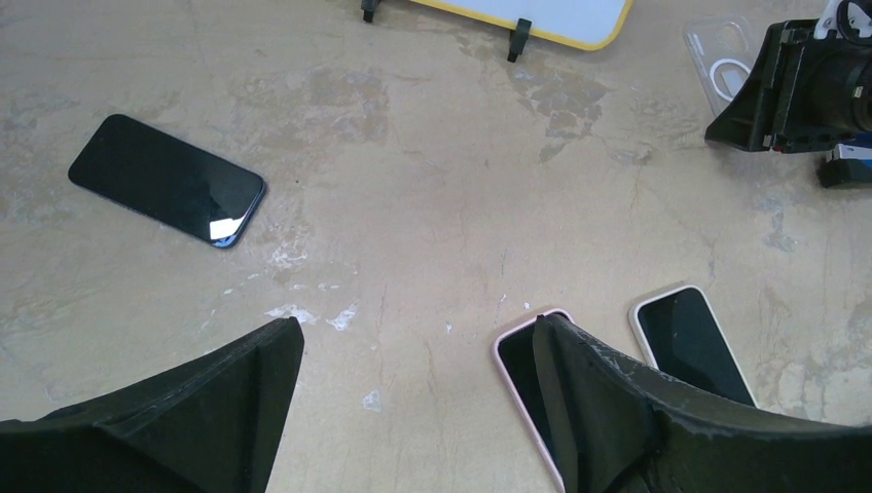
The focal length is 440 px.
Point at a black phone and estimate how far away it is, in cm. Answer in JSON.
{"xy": [137, 166], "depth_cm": 36.6}
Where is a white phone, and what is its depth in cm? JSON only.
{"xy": [677, 328], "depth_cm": 38.8}
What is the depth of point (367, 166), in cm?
39.9
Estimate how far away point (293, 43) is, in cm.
42.2
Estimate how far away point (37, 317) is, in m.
0.334
